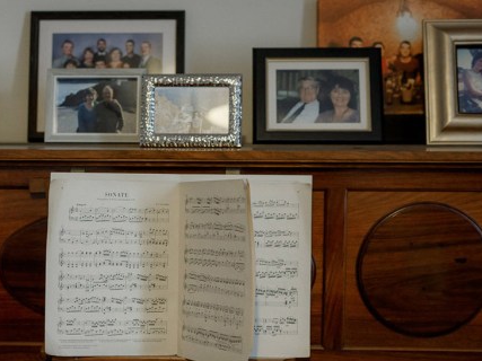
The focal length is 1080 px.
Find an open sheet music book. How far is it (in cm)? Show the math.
Pixel: (178, 267)
Opposite edges: (47, 265), (309, 270)
Size in pixels = √((309 − 47)² + (270 − 265)²) = 262 px
Real size ≈ 42.7 cm
Distance = focal length × real size ÷ size in pixels = 1080 × 42.7 ÷ 262 = 176.0 cm
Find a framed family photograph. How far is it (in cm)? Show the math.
Pixel: (99, 49)
Opposite edges: (29, 68), (184, 25)
Size in pixels = √((184 − 29)² + (68 − 25)²) = 161 px
Real size ≈ 32.4 cm
Distance = focal length × real size ÷ size in pixels = 1080 × 32.4 ÷ 161 = 217.3 cm
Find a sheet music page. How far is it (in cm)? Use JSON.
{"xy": [216, 274], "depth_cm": 171.1}
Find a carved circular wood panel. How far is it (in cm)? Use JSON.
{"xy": [426, 270], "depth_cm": 178.9}
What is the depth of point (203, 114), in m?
1.919
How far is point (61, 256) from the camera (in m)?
1.754
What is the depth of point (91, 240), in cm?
175.9
